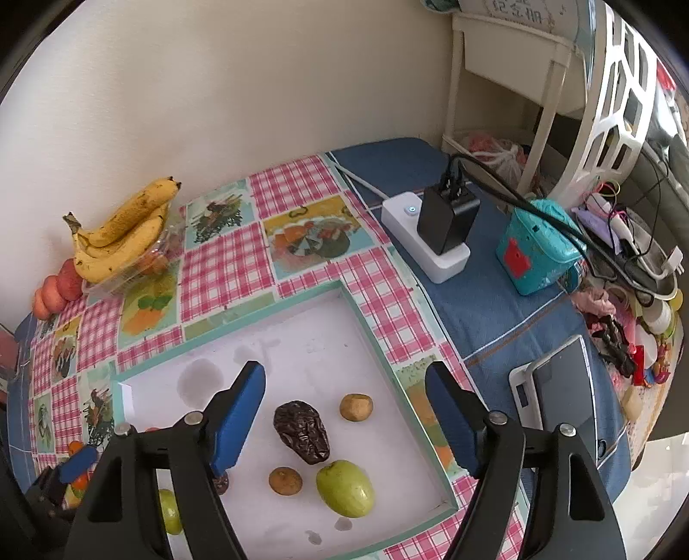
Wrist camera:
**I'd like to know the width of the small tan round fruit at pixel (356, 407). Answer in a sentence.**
A gripper closing on the small tan round fruit at pixel (356, 407) needs an opening of about 2.7 cm.

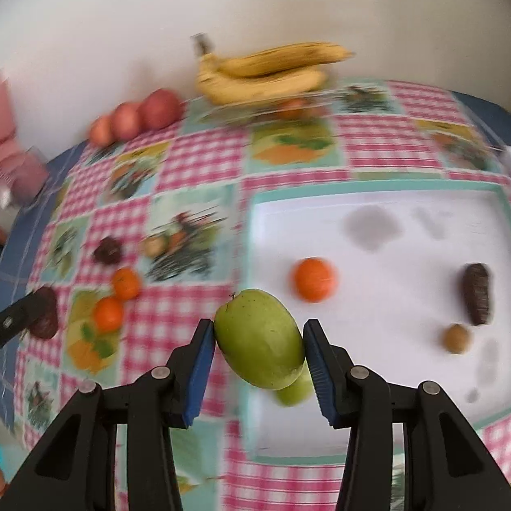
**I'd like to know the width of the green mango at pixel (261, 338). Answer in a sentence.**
A gripper closing on the green mango at pixel (261, 338) needs an opening of about 3.8 cm.

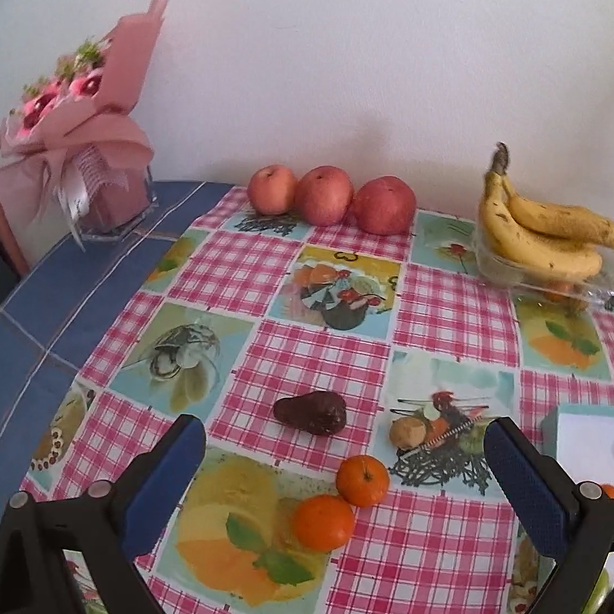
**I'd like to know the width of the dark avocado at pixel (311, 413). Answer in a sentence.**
A gripper closing on the dark avocado at pixel (311, 413) needs an opening of about 3.0 cm.

